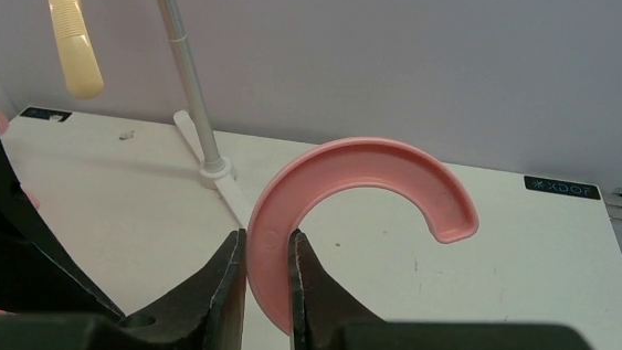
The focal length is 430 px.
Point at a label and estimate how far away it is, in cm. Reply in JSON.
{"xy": [534, 183], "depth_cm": 70.0}
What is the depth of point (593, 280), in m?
0.568
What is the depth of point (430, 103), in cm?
68.1
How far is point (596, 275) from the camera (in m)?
0.574
